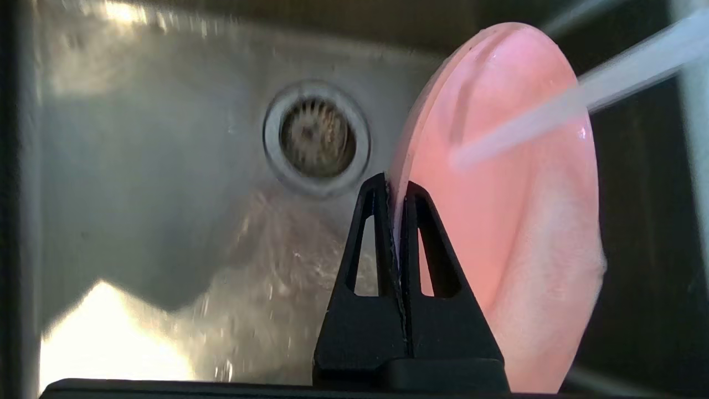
| closest between the point at [594, 274] and the point at [358, 53] | the point at [594, 274] |
| distance from camera to the point at [130, 165] | 29 cm |
| closer to camera (the point at [406, 45] vs the point at [587, 303]) | the point at [587, 303] |
| measured depth of the point at [478, 267] | 19 cm |
| measured distance the point at [601, 312] to the point at [587, 303] | 19 cm |
